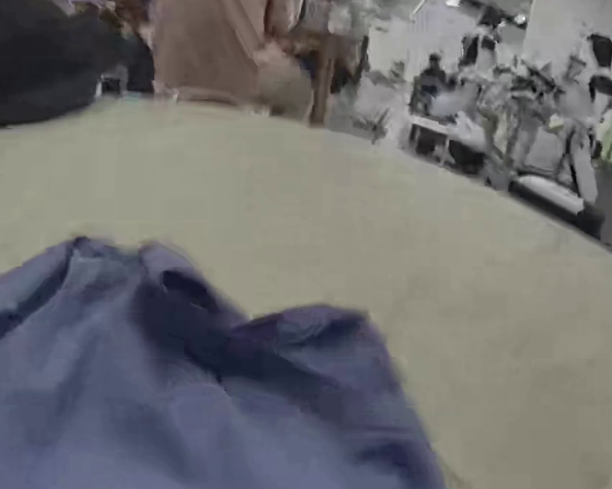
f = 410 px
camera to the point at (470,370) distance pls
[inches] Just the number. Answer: 9.9
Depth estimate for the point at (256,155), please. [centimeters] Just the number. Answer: 57.2
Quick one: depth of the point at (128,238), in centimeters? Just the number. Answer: 29.0
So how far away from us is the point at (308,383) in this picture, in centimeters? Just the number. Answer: 18.4
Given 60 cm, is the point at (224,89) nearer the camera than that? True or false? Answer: false
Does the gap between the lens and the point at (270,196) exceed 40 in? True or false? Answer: false
